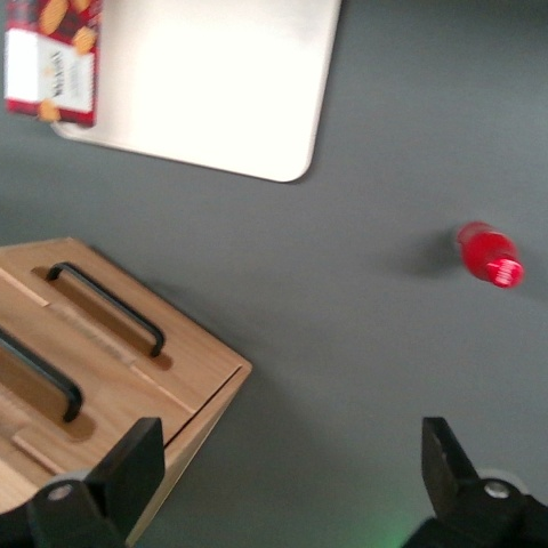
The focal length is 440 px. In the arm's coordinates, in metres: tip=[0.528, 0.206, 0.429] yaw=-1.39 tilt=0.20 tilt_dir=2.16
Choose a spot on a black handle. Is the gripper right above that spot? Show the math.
Black handle: pixel (7, 341)
Spot straight below the gripper: (371, 245)
Error right in the picture ≈ -0.303 m
Error up in the picture ≈ -0.048 m
Picture right, in the arm's axes = (cos(yaw), sin(yaw)) = (cos(-1.39), sin(-1.39)) = (0.180, -0.984)
Picture up, in the arm's axes = (-sin(yaw), cos(yaw)) = (0.984, 0.180)
Move = error right * picture right + error up * picture up = -0.303 * (0.180, -0.984) + (-0.048) * (0.984, 0.180) = (-0.102, 0.290) m
Goal = tip + move = (0.528, 0.206) + (-0.102, 0.290) = (0.426, 0.496) m
Length of the move = sqrt((-0.102)^2 + 0.290^2) = 0.307 m
Lined up (within 0.02 m)? 0.307 >= 0.02, so no
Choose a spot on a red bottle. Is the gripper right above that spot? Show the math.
Red bottle: pixel (489, 254)
Spot straight below the gripper: (371, 245)
Error right in the picture ≈ 0.118 m
Error up in the picture ≈ 0.016 m (measured parallel to the ground, though from here the point appears below the landing spot)
Picture right, in the arm's axes = (cos(yaw), sin(yaw)) = (cos(-1.39), sin(-1.39)) = (0.180, -0.984)
Picture up, in the arm's axes = (-sin(yaw), cos(yaw)) = (0.984, 0.180)
Move = error right * picture right + error up * picture up = 0.118 * (0.180, -0.984) + 0.016 * (0.984, 0.180) = (0.037, -0.113) m
Goal = tip + move = (0.528, 0.206) + (0.037, -0.113) = (0.565, 0.093) m
Length of the move = sqrt(0.037^2 + (-0.113)^2) = 0.119 m
Lined up (within 0.02 m)? 0.119 >= 0.02, so no
